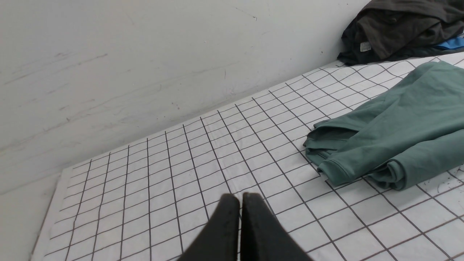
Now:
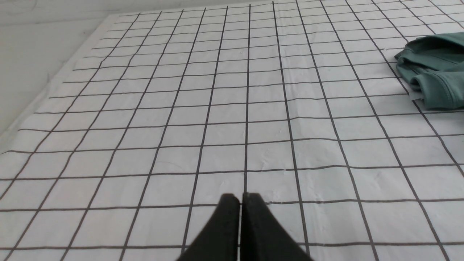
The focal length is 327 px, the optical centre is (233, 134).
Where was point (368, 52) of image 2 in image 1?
[284, 145]
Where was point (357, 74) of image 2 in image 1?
[282, 168]
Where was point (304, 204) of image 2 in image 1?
out of view
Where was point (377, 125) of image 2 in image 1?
[307, 211]
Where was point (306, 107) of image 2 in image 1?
hidden
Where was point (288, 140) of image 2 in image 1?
hidden
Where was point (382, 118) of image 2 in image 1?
[309, 203]
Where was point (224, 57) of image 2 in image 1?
[178, 183]
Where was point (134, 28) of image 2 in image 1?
[91, 177]
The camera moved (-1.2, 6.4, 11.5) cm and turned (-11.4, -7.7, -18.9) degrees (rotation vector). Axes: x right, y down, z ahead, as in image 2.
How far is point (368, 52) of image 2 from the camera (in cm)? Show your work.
Match in image 1: (284, 145)
Lens distortion: small
With the camera's turn undone = (284, 145) rotated by (11.4, 7.7, 18.9) degrees = (334, 104)
Disparity in y = 104 - 52 = 52 px
Pixels from centre = 104 - 134 = -30 px
Depth = (focal length * move down - pixels from centre * move ahead) / disparity = (327 * 6.4 - (-30) * 11.5) / 52 = (2092.8 - (-345)) / 52 = 2437.8 / 52 = 46.9 cm
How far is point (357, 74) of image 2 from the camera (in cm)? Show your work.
Match in image 1: (282, 168)
Lens distortion: small
With the camera's turn undone = (282, 168) rotated by (11.4, 7.7, 18.9) degrees = (324, 126)
Disparity in y = 126 - 74 = 52 px
Pixels from centre = 126 - 134 = -8 px
Depth = (focal length * move down - pixels from centre * move ahead) / disparity = (327 * 6.4 - (-8) * 11.5) / 52 = (2092.8 - (-92)) / 52 = 2184.8 / 52 = 42.0 cm
